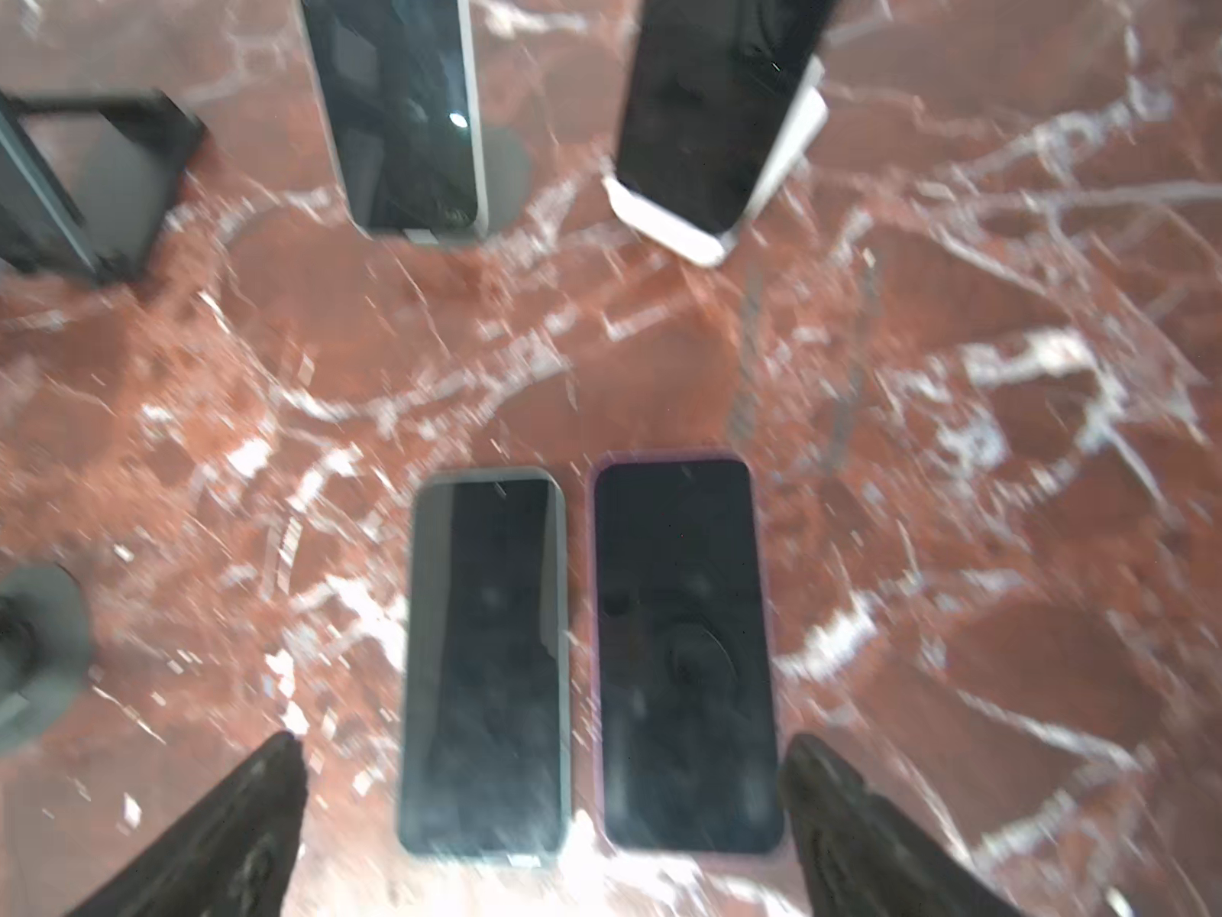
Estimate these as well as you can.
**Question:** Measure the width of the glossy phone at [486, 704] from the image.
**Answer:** 7 centimetres.

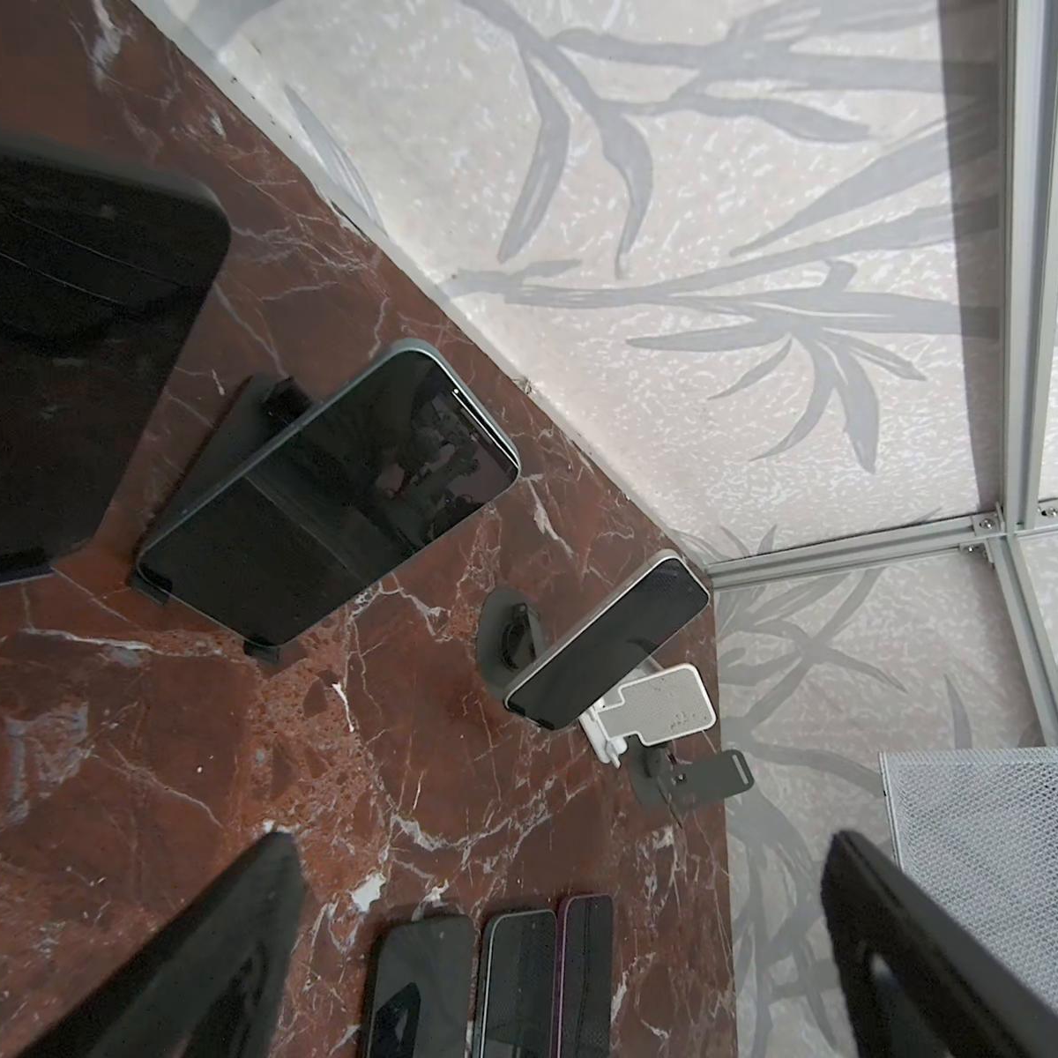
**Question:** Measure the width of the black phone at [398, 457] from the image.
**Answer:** 7 centimetres.

